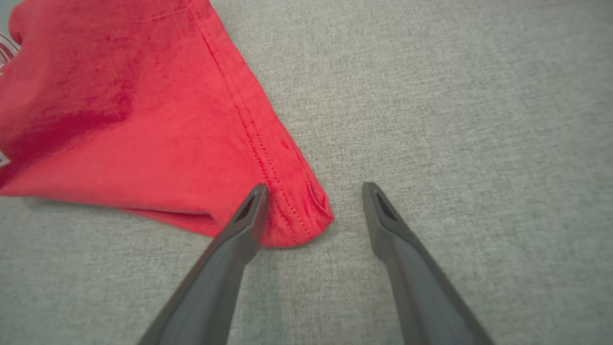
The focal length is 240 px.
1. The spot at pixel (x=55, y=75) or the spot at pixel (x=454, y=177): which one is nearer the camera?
The spot at pixel (x=454, y=177)
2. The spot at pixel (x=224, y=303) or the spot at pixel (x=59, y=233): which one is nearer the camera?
The spot at pixel (x=224, y=303)
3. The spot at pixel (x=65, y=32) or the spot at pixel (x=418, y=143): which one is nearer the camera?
The spot at pixel (x=418, y=143)
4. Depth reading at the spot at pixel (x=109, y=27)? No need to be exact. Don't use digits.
Fourteen centimetres
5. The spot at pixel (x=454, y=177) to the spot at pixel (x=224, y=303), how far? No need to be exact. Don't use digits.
Nine centimetres
